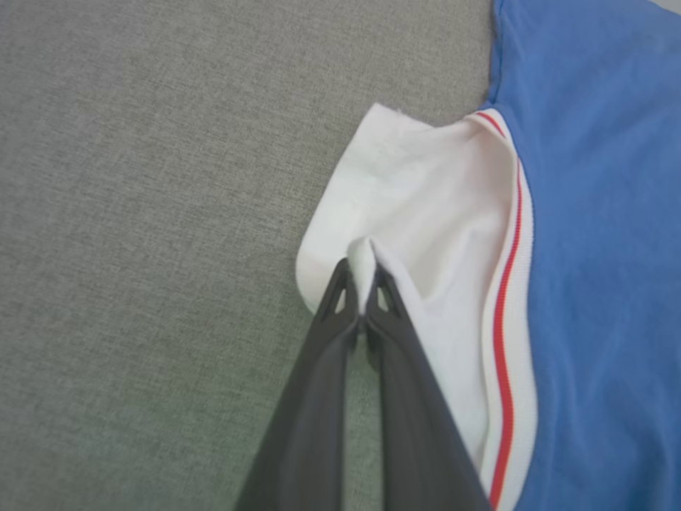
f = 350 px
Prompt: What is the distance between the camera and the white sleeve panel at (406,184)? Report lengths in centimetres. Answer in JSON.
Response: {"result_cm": 14.4}

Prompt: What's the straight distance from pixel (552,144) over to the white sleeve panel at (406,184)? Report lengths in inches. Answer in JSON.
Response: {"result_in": 3.4}

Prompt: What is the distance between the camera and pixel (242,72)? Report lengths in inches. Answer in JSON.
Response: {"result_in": 6.0}

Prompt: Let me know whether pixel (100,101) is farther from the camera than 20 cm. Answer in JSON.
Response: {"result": false}

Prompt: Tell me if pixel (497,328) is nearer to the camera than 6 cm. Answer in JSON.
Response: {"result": false}

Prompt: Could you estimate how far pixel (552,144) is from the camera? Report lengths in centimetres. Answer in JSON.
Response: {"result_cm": 16.9}

